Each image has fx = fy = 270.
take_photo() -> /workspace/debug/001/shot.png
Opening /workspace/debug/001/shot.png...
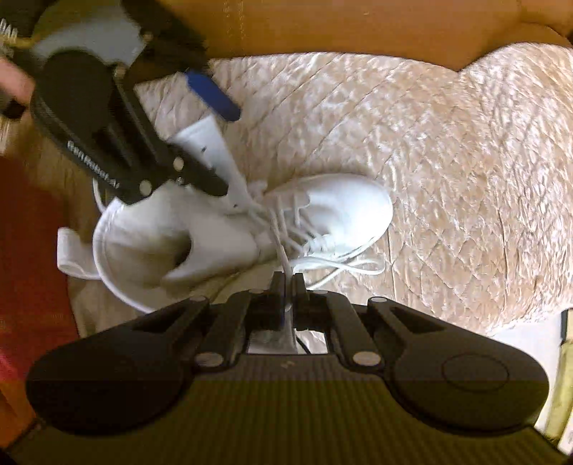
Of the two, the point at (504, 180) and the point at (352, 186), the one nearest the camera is the point at (352, 186).
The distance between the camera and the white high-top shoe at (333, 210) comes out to 0.282 m.
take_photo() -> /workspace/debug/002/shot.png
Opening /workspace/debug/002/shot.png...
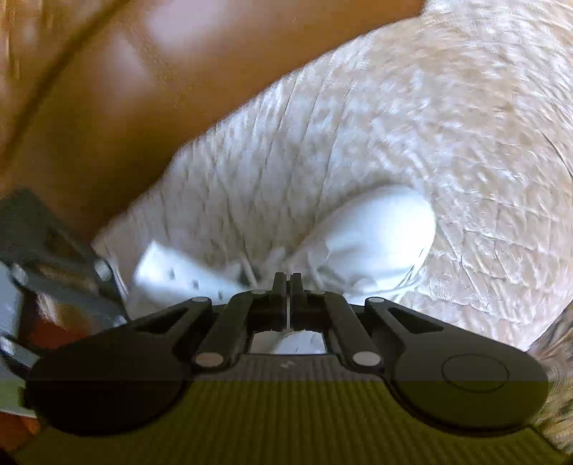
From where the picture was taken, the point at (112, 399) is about 0.038 m away.
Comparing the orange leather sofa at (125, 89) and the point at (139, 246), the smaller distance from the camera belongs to the orange leather sofa at (125, 89).
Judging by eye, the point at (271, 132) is 0.373 m from the camera.
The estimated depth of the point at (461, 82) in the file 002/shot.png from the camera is 0.304 m.
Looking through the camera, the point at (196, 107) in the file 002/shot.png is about 0.375 m away.
